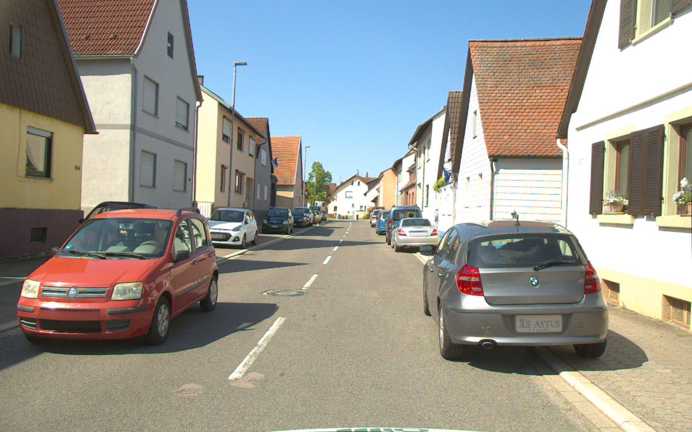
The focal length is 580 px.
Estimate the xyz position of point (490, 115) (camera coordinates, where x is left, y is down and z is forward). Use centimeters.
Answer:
(-485, -324, 2033)

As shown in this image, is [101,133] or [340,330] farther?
[101,133]

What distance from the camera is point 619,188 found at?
1041 cm

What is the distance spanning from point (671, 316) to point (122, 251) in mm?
7609

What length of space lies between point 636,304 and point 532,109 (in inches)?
476

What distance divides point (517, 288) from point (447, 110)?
2632cm

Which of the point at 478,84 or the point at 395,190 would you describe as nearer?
the point at 478,84

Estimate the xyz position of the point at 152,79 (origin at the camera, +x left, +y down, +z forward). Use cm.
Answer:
(787, -504, 2300)

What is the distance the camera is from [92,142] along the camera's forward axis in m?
21.4

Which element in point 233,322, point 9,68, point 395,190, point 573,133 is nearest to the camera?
point 233,322

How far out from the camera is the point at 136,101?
2120cm

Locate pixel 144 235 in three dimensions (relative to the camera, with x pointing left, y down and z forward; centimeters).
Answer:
(315, 33, 885)

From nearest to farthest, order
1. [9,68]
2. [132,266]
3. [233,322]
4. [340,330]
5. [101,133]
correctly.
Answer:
[132,266], [340,330], [233,322], [9,68], [101,133]

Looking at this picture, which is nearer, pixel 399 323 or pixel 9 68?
pixel 399 323

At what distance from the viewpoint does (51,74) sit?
51.5ft

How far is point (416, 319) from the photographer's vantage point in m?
8.56

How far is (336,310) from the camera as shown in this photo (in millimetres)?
9335

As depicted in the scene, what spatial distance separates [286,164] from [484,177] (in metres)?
58.4

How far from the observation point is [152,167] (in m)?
23.5

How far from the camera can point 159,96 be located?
23883 millimetres

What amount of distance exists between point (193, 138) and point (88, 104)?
11.7 metres

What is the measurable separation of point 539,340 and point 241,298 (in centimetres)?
601

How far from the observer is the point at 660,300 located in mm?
8470
